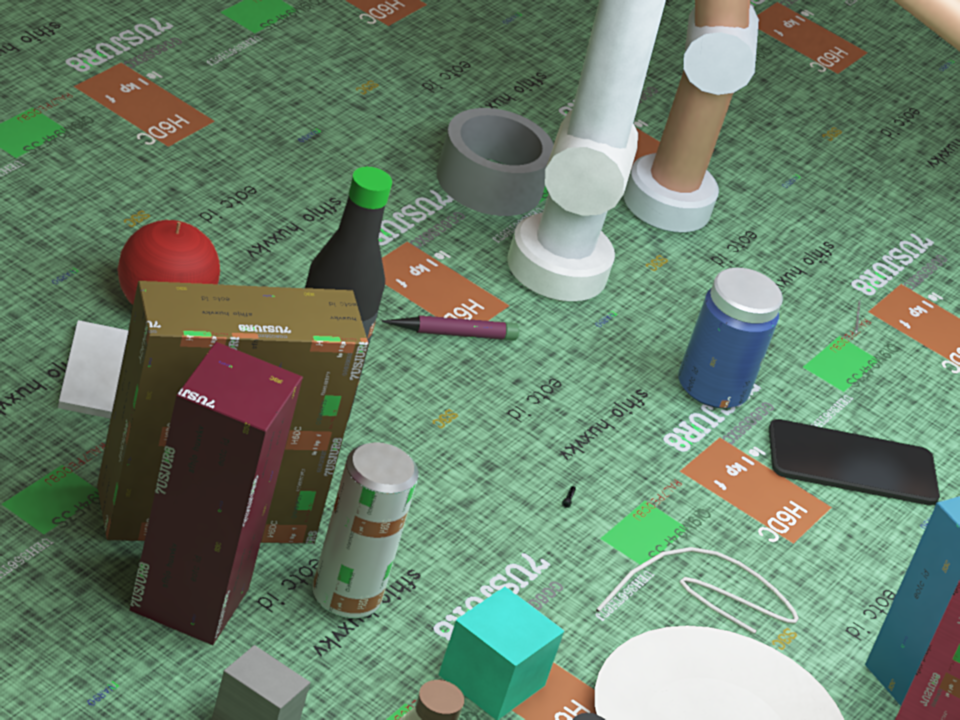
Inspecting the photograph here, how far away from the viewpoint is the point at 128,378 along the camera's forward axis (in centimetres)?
206.8

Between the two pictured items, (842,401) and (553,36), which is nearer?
(842,401)

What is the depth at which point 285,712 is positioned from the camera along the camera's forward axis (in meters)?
1.97

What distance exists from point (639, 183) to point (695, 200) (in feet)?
0.17

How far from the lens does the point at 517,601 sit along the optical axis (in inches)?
82.31

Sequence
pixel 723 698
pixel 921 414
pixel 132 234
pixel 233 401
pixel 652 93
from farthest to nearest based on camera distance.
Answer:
pixel 652 93 → pixel 921 414 → pixel 132 234 → pixel 723 698 → pixel 233 401

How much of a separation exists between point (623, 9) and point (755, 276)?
0.25 metres

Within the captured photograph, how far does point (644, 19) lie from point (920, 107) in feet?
2.08

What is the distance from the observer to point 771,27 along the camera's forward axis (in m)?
2.94

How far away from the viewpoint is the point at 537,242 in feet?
8.15

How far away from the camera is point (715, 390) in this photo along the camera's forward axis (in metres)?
2.40

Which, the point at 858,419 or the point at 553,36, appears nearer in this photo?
the point at 858,419

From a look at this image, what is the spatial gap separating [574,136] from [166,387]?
20.59 inches

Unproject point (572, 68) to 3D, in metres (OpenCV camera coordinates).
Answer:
(0.090, -0.283, 2.785)

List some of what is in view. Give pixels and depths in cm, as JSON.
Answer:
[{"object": "phone", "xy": [853, 462], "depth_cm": 239.3}, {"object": "box", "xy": [214, 492], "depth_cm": 198.3}]

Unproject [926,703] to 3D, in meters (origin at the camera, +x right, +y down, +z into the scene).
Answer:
(0.313, 0.241, 2.011)

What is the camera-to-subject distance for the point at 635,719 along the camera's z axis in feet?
6.88

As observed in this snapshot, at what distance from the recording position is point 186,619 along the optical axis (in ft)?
6.75
